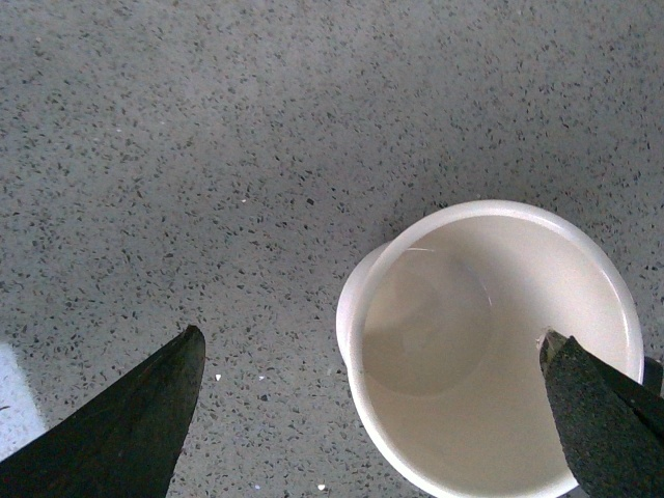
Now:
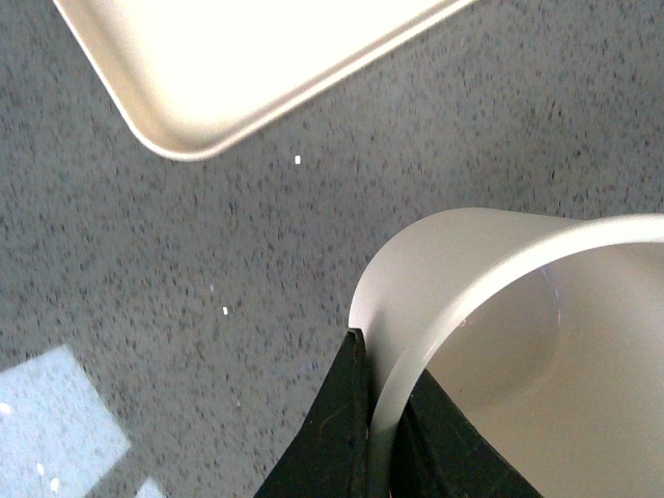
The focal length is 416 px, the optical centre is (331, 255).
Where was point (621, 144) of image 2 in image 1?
[587, 49]
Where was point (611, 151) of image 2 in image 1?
[577, 54]
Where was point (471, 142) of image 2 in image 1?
[444, 24]
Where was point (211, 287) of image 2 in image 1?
[162, 118]
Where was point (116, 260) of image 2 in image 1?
[66, 77]
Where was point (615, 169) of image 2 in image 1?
[580, 70]
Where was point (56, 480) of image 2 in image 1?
out of view
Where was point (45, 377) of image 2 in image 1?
out of view
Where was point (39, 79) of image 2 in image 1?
out of view
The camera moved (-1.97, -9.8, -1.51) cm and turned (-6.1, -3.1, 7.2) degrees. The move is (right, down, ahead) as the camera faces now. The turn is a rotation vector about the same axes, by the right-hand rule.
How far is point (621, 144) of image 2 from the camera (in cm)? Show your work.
Match in image 1: (587, 49)
Lens distortion: small
Corrected for the turn = (587, 49) rotated by (6.1, 3.1, -7.2) degrees = (604, -54)
Disparity in y = -54 − 144 = -198 px
Pixels from centre = -54 − 255 = -309 px
Depth = (focal length × move down − pixels from centre × move ahead) ÷ disparity = (416 × (-9.8) − (-309) × (-1.51)) ÷ (-198) = (-4076.8 − 466.59) ÷ (-198) = -4543.39 ÷ (-198) = 22.9 cm
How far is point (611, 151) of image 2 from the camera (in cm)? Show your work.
Match in image 1: (577, 54)
Lens distortion: small
Corrected for the turn = (577, 54) rotated by (6.1, 3.1, -7.2) degrees = (593, -47)
Disparity in y = -47 − 151 = -198 px
Pixels from centre = -47 − 255 = -302 px
Depth = (focal length × move down − pixels from centre × move ahead) ÷ disparity = (416 × (-9.8) − (-302) × (-1.51)) ÷ (-198) = (-4076.8 − 456.02) ÷ (-198) = -4532.82 ÷ (-198) = 22.9 cm
